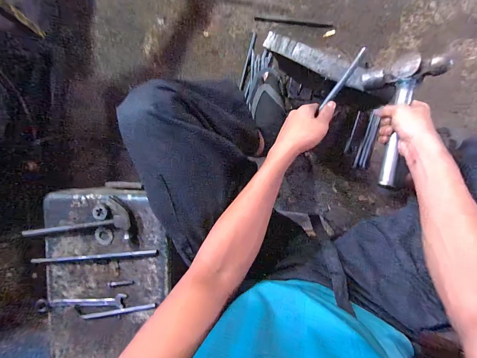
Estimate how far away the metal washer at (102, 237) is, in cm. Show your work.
Edges: (94, 236), (113, 236)
Physical size ≈ 4.6 cm
Apparent size = 113 − 94 = 19 px
Focal length ≈ 260 px
Distance from the camera = focal length × physical size / apparent size = 260 × 4.6 / 19 = 62.9 cm
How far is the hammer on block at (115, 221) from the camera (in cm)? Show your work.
Edges: (21, 232), (130, 226)
Physical size ≈ 25.6 cm
Apparent size = √((130 − 21)² + (232 − 226)²) = 109 px
Distance from the camera = focal length × physical size / apparent size = 260 × 25.6 / 109 = 61.1 cm
